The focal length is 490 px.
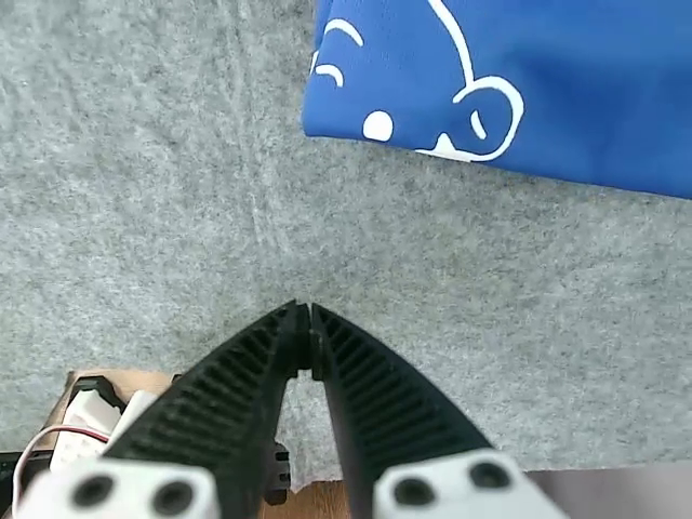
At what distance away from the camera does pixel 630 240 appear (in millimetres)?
236

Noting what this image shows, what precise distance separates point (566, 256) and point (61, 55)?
0.244 m

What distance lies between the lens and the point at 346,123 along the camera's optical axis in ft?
0.567

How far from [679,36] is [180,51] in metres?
0.180

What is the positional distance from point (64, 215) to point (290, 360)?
0.165 metres

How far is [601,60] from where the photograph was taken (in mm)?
159

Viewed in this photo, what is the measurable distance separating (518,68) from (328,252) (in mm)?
117

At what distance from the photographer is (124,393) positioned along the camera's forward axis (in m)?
0.279

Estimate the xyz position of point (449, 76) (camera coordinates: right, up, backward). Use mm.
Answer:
(37, 59, -165)

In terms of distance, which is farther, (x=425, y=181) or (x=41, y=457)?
(x=41, y=457)

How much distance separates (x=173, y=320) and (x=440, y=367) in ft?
0.470

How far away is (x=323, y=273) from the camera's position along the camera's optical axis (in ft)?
0.801

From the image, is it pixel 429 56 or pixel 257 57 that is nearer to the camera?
pixel 429 56

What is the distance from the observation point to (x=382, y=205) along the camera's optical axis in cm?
23.1

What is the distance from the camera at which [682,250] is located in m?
0.238

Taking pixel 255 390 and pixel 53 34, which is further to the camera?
pixel 53 34

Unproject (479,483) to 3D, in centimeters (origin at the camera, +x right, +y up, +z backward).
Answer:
(2.2, -3.6, -7.6)

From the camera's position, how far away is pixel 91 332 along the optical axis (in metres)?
0.258

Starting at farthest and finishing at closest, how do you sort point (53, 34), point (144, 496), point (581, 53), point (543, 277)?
1. point (543, 277)
2. point (53, 34)
3. point (581, 53)
4. point (144, 496)

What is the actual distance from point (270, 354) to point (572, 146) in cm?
12.8

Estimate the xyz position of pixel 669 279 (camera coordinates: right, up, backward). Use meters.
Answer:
(0.164, -0.013, -0.245)

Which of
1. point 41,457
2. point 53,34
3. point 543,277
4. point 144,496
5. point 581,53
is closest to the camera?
point 144,496

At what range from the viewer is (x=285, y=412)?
276mm
